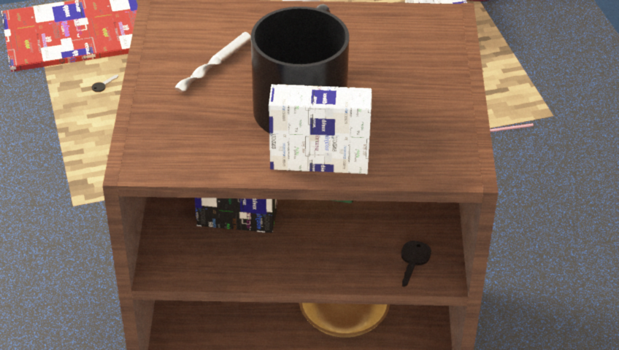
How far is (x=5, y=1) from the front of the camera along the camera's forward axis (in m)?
3.311

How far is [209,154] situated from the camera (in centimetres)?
107.6

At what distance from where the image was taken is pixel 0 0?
10.868ft

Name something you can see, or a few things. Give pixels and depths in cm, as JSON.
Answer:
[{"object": "box", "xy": [320, 128], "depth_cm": 102.6}, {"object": "key", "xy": [101, 85], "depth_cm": 177.5}]

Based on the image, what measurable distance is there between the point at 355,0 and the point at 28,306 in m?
0.736

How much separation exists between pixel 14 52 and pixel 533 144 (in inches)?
29.60

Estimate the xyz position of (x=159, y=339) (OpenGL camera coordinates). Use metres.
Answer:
(-0.151, -0.166, -1.267)

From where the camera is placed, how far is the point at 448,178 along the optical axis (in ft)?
3.466

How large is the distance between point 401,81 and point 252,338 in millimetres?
312

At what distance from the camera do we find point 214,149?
108.0cm

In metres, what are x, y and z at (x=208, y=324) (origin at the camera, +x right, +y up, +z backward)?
(-0.103, -0.152, -1.282)

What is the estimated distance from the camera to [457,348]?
1.216 m

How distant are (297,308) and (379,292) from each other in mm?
178

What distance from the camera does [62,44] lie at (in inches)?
72.05

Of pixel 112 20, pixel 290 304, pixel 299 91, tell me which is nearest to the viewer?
pixel 299 91

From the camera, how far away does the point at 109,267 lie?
1.530 meters

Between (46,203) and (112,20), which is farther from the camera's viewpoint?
(112,20)

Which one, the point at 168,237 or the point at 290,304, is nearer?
the point at 168,237
